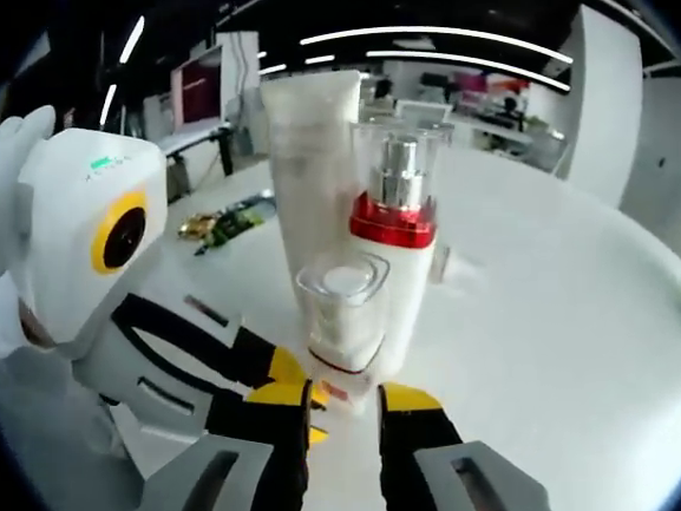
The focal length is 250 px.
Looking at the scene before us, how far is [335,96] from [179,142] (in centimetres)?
59.4

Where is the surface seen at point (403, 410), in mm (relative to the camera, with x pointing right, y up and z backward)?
(23, -56, -76)

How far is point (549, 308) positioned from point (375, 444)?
0.232m

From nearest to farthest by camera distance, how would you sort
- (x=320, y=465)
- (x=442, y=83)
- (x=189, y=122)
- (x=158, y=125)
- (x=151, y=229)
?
(x=151, y=229)
(x=320, y=465)
(x=189, y=122)
(x=158, y=125)
(x=442, y=83)

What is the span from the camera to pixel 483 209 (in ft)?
1.270

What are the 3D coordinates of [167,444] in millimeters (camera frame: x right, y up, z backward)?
(-135, -141, -114)

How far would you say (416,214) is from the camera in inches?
3.85

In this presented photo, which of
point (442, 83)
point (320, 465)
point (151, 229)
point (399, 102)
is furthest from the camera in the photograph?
point (442, 83)

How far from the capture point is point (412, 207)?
3.85 inches

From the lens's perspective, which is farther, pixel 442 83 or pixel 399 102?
pixel 442 83

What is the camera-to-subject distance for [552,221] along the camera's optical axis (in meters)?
0.364

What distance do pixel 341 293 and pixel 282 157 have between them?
0.080 meters

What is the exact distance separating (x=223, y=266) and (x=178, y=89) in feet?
2.478

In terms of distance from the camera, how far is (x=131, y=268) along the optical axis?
0.956 feet

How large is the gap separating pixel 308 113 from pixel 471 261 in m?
0.224

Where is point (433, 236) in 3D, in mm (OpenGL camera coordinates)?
(40, 8, -102)

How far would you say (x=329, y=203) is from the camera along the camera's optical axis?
0.399 feet

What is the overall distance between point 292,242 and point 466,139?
234.5cm

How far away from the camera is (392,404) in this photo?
0.082m

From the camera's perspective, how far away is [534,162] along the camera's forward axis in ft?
4.844

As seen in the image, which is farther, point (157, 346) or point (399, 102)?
point (399, 102)

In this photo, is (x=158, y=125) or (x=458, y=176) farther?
(x=158, y=125)

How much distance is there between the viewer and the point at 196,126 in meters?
0.582
